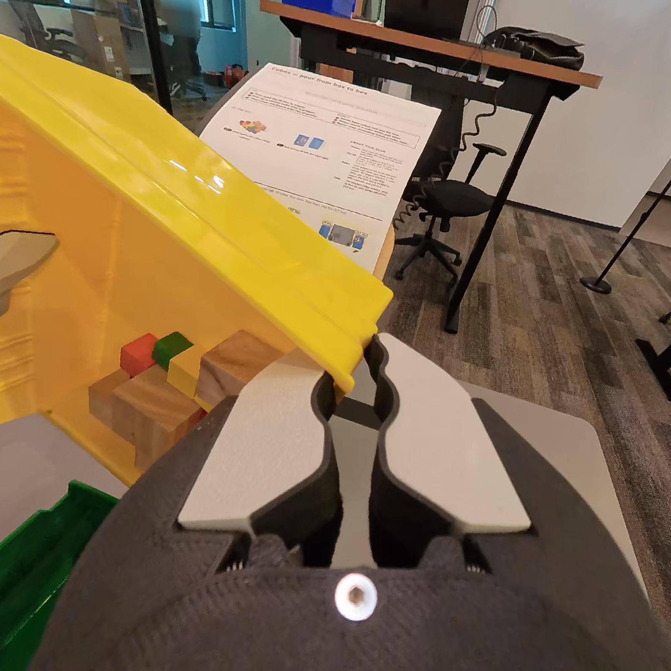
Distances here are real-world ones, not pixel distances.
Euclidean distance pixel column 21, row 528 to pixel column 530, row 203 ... 4.849 m.
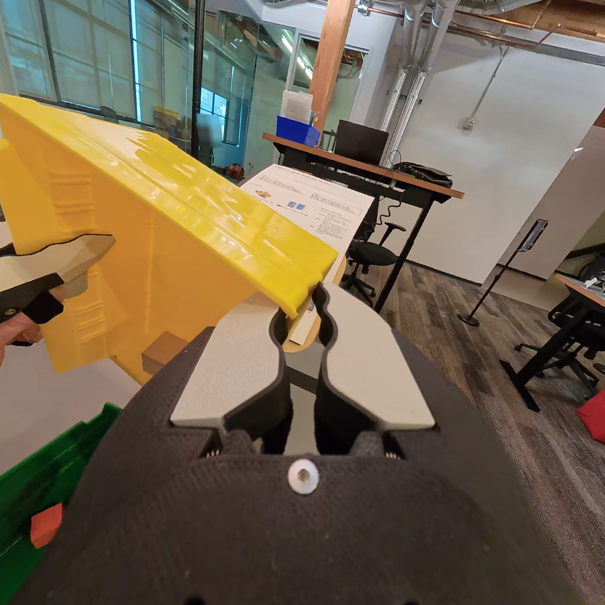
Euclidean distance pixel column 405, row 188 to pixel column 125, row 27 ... 6.199 m.
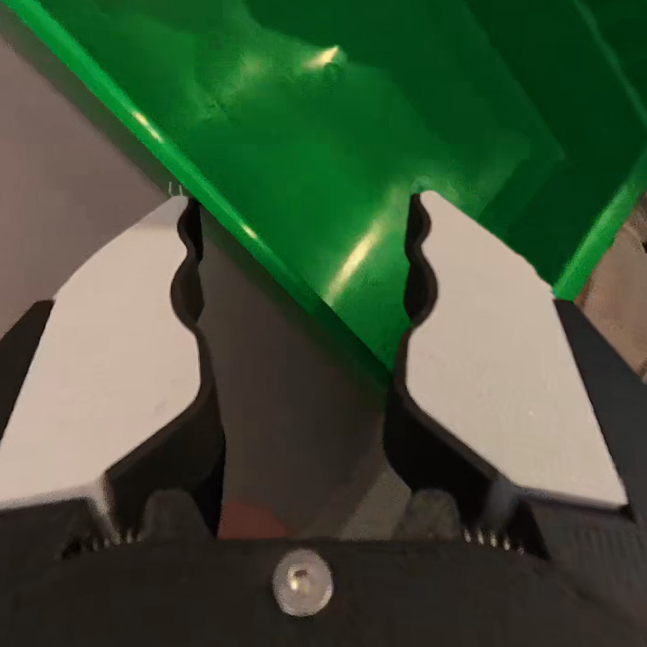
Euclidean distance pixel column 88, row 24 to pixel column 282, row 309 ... 0.139 m.
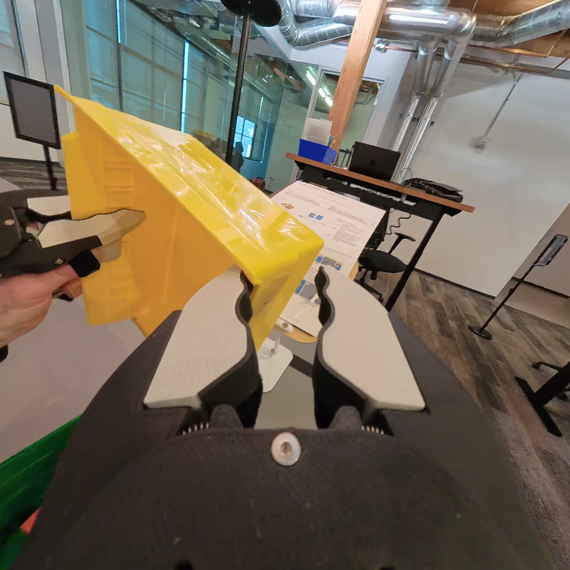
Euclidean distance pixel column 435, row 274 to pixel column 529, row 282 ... 2.243 m.
